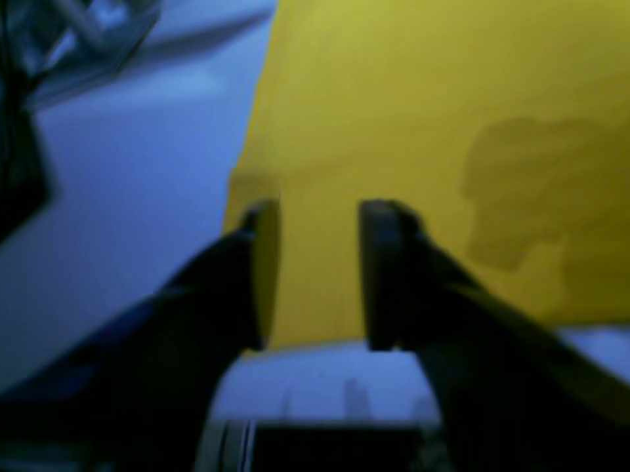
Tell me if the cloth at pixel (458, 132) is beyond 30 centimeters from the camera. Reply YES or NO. NO
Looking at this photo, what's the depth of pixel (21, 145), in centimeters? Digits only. 52.4
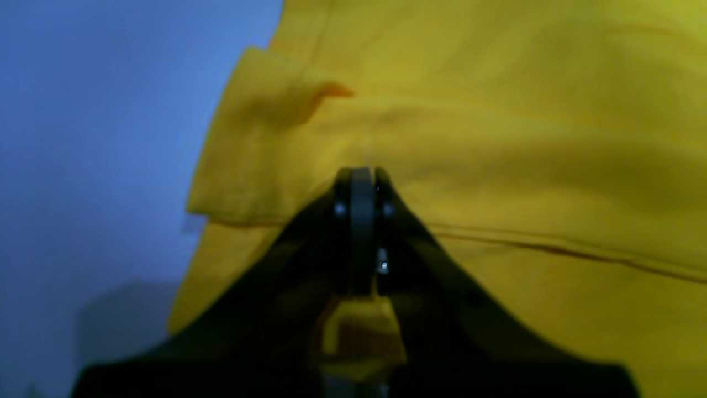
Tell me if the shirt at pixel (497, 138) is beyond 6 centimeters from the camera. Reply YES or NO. YES
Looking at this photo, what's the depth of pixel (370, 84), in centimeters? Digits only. 14.3
